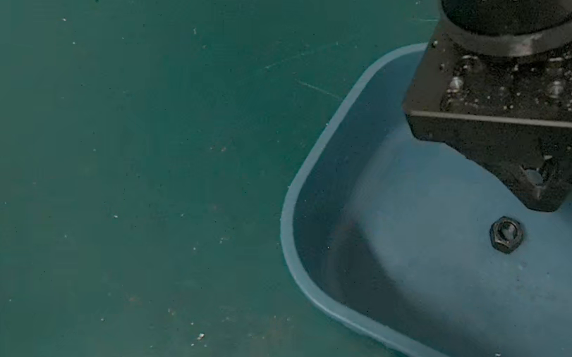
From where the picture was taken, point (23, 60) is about 41.3 cm away.
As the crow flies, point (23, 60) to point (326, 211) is 26.1 cm.
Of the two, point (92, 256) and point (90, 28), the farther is point (90, 28).
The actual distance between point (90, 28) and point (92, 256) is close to 18.6 cm.
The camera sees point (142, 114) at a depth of 37.2 cm.
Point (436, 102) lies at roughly 17.4 cm from the camera.
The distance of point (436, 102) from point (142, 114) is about 24.8 cm.
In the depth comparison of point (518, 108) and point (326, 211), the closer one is point (518, 108).
